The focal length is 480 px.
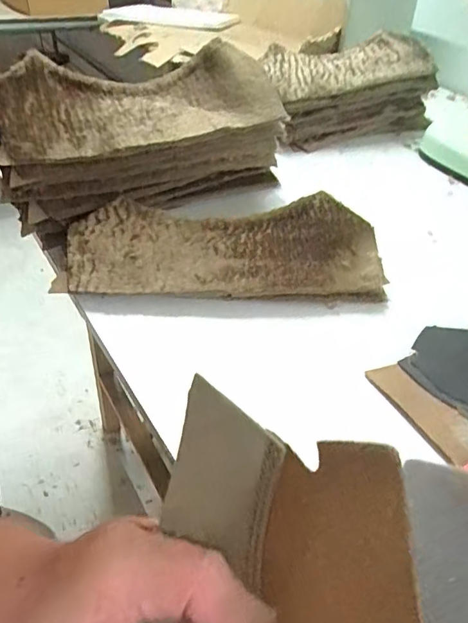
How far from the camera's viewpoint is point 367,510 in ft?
0.474

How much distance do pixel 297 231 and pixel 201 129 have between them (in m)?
0.170

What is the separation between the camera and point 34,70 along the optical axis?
21.45 inches

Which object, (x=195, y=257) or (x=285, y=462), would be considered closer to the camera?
(x=285, y=462)

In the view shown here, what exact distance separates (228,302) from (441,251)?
32.4cm

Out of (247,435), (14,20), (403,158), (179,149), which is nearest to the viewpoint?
(247,435)

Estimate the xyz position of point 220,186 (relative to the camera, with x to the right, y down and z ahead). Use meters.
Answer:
(-0.018, -0.170, 0.648)

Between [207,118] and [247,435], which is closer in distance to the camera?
[247,435]

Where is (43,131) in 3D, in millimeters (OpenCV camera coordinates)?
(-201, -190, 503)

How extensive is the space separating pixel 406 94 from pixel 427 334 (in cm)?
62.5

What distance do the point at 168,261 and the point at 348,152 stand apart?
46.0 centimetres

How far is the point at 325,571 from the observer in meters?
0.152

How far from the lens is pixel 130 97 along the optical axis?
581mm

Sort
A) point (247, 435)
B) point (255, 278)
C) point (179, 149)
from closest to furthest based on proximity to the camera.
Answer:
1. point (247, 435)
2. point (255, 278)
3. point (179, 149)

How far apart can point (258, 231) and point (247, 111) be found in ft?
0.579

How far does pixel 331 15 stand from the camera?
1.353m

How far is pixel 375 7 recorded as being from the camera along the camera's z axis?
1.066 metres

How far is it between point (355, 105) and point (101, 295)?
60.2 centimetres

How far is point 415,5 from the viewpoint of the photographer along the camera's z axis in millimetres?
1098

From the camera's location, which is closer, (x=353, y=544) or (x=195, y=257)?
(x=353, y=544)

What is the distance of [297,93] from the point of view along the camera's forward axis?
78.4 centimetres

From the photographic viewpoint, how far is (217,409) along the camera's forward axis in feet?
0.563

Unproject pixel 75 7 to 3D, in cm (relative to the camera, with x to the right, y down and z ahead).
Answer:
(-65.4, -125.5, 196.5)
